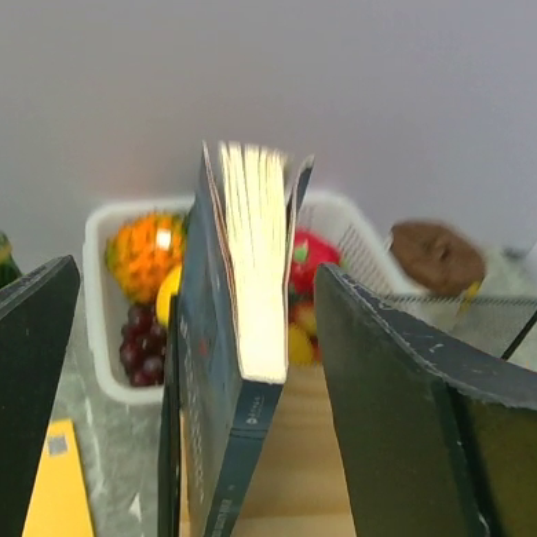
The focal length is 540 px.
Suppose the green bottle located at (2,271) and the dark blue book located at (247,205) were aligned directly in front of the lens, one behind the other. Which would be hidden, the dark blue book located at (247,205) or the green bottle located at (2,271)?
the green bottle
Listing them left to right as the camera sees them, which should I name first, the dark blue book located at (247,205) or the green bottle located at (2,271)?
the green bottle
